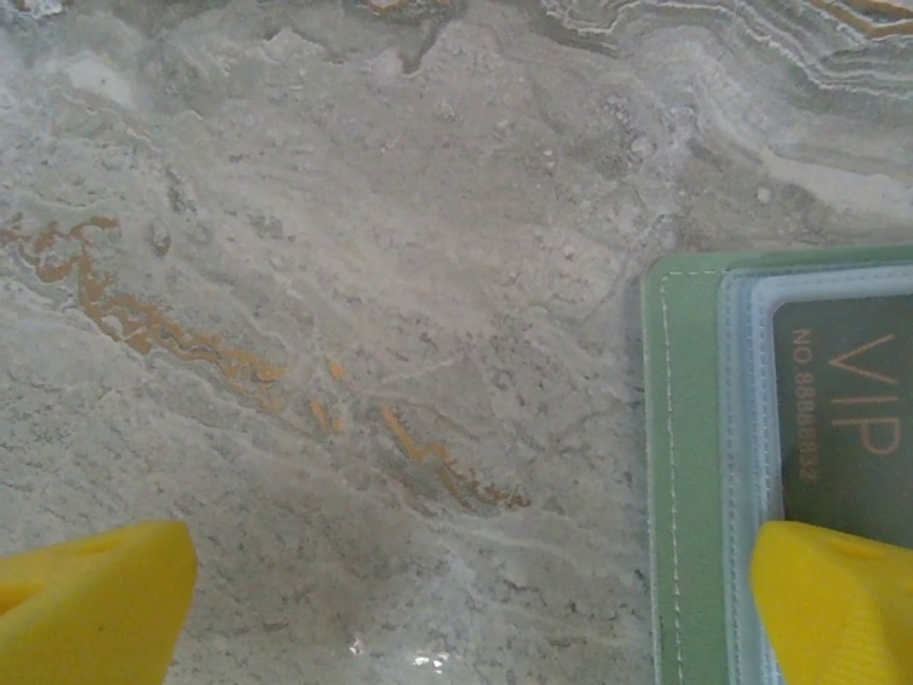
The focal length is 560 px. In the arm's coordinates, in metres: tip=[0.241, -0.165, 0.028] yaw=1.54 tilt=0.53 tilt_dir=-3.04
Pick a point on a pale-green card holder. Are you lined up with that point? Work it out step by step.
Pale-green card holder: pixel (686, 424)
Where the gripper would land: (477, 531)
Error right in the image ≈ 0.039 m
Error up in the image ≈ 0.020 m
Image right, in the arm's axes = (cos(yaw), sin(yaw)) = (cos(1.54), sin(1.54)) = (0.031, 1.000)
Image up, in the arm's axes = (-sin(yaw), cos(yaw)) = (-1.000, 0.031)
Move = error right · image right + error up · image up = 0.039 · (0.031, 1.000) + 0.020 · (-1.000, 0.031) = (-0.019, 0.040) m
Goal = tip + move = (0.241, -0.165) + (-0.019, 0.040) = (0.222, -0.125) m
Distance to move = √((-0.019)² + 0.040²) = 0.044 m
Lined up (within 0.02 m)? 0.044 ≥ 0.02, so no
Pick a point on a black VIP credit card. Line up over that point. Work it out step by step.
Black VIP credit card: pixel (842, 350)
Where the gripper would land: (477, 531)
Error right in the image ≈ 0.062 m
Error up in the image ≈ 0.033 m
Image right, in the arm's axes = (cos(yaw), sin(yaw)) = (cos(1.54), sin(1.54)) = (0.031, 1.000)
Image up, in the arm's axes = (-sin(yaw), cos(yaw)) = (-1.000, 0.031)
Move = error right · image right + error up · image up = 0.062 · (0.031, 1.000) + 0.033 · (-1.000, 0.031) = (-0.031, 0.063) m
Goal = tip + move = (0.241, -0.165) + (-0.031, 0.063) = (0.210, -0.102) m
Distance to move = √((-0.031)² + 0.063²) = 0.070 m
Lined up already (within 0.02 m)? 0.070 ≥ 0.02, so no
